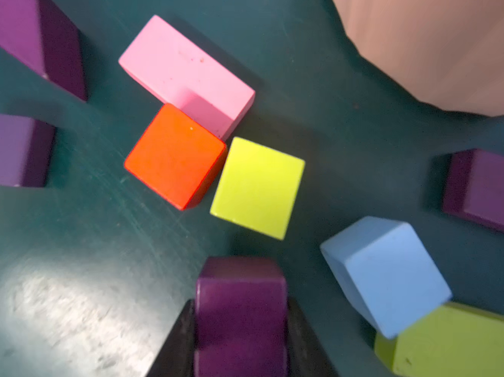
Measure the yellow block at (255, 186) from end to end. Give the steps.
Real size ≈ 2.9 cm
Edges: (221, 176), (294, 199)
Size in the image = sqrt((294 - 221)^2 + (199 - 176)^2) = 77 px
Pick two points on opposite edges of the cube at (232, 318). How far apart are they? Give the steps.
Real size ≈ 2.9 cm
Edges: (195, 318), (286, 318)
Size in the image = 286 - 195 = 91 px
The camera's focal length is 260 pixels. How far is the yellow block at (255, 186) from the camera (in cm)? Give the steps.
Depth = focal length * real size / size in the image = 260 * 2.9 / 77 = 9.8 cm
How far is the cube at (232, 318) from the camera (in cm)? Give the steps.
Depth = focal length * real size / size in the image = 260 * 2.9 / 91 = 8.3 cm
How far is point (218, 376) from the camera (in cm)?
7.9
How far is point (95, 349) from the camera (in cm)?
11.9
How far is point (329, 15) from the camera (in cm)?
13.6
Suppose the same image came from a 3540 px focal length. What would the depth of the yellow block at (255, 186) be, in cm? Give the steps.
Depth = focal length * real size / size in the image = 3540 * 2.9 / 77 = 133.3 cm
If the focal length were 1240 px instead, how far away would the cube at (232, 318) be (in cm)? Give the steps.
Depth = focal length * real size / size in the image = 1240 * 2.9 / 91 = 39.5 cm
